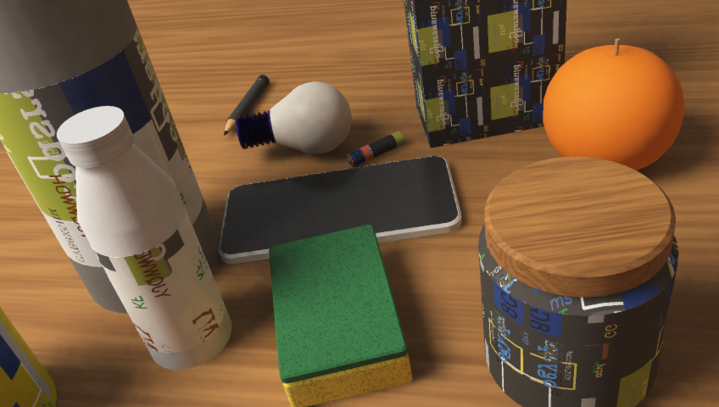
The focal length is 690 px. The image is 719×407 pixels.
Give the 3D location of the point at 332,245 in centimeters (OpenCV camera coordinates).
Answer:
(-1.5, 2.4, 39.5)

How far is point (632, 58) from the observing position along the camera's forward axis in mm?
408

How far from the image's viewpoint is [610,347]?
27.7 cm

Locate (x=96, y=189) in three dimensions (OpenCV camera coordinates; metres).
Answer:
(-0.118, -0.006, 0.308)

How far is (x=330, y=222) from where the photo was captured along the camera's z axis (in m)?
0.44

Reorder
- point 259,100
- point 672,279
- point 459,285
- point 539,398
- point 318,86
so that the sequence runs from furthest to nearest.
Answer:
point 259,100, point 318,86, point 459,285, point 539,398, point 672,279

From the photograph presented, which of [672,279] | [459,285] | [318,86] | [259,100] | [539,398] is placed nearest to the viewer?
[672,279]

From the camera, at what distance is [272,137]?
501 millimetres

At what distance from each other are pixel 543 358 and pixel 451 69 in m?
0.23

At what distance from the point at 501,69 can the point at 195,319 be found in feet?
0.86

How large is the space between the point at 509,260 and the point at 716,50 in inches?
14.99

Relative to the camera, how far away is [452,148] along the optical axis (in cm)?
49.8

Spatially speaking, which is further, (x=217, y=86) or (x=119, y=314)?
(x=217, y=86)

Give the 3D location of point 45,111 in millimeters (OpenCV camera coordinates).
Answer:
(-150, -44, 328)

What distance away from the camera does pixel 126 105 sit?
0.35 m

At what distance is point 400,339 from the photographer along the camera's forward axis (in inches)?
13.18

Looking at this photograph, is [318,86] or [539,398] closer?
[539,398]

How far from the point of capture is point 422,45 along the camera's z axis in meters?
0.45

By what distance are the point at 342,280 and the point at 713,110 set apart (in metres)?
0.30

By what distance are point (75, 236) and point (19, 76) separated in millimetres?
101

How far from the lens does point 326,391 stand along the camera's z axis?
1.114ft

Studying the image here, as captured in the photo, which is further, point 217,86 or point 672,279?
point 217,86

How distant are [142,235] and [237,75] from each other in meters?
0.35
